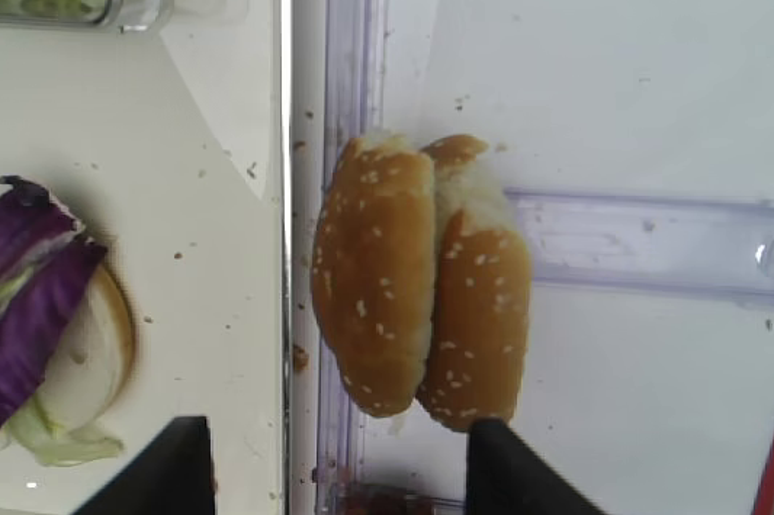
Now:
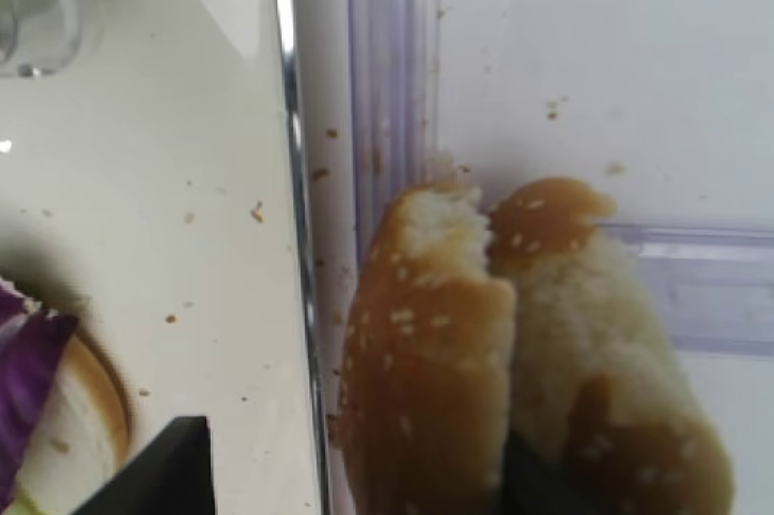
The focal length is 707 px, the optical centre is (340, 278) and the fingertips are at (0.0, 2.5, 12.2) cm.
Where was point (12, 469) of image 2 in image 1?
[46, 355]
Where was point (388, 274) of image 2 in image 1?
[355, 163]
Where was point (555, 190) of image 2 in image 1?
[452, 139]
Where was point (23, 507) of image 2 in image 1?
[37, 414]
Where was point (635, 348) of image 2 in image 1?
[484, 203]
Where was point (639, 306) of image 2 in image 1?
[491, 193]
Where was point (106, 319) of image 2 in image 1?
[128, 255]
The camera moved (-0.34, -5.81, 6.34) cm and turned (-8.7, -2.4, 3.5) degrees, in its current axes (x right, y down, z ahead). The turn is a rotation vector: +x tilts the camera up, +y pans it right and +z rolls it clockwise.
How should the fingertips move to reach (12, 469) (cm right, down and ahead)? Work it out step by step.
Same point in image 1: (46, 355)
Lens distortion: small
Corrected for the turn = (46, 355) rotated by (8.7, 2.4, -3.5) degrees = (84, 264)
Disparity in y = 264 - 469 = -205 px
Pixels from centre = 264 - 278 = -14 px
Depth = (focal length * move down - pixels from centre * move ahead) / disparity = (707 * (-5.81) - (-14) * 6.34) / (-205) = (-4107.67 - (-88.76)) / (-205) = -4018.91 / (-205) = 19.6 cm
Right of the camera = (x - centre x) * depth / focal length = (12 - 340) * 19.6 / 707 = -9.1 cm
Down from the camera = (y - centre y) * depth / focal length = (469 - 278) * 19.6 / 707 = 5.3 cm
Offset = (right, down, depth) - fingertips = (-9.1, 5.3, 19.6) - (0.0, 2.5, 12.2) = (-9.1, 2.8, 7.4) cm
Between the fingers? no
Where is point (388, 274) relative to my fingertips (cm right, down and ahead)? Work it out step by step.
Same point in image 1: (355, 163)
Lens distortion: small
Corrected for the turn = (355, 163) rotated by (8.7, 2.4, -3.5) degrees = (375, 47)
Disparity in y = 47 - 274 = -227 px
Pixels from centre = 47 - 278 = -231 px
Depth = (focal length * move down - pixels from centre * move ahead) / disparity = (707 * (-5.81) - (-231) * 6.34) / (-227) = (-4107.67 - (-1464.54)) / (-227) = -2643.13 / (-227) = 11.6 cm
Right of the camera = (x - centre x) * depth / focal length = (388 - 340) * 11.6 / 707 = 0.8 cm
Down from the camera = (y - centre y) * depth / focal length = (274 - 278) * 11.6 / 707 = -0.1 cm
Offset = (right, down, depth) - fingertips = (0.8, -0.1, 11.6) - (0.0, 2.5, 12.2) = (0.8, -2.6, -0.6) cm
Between the fingers? no
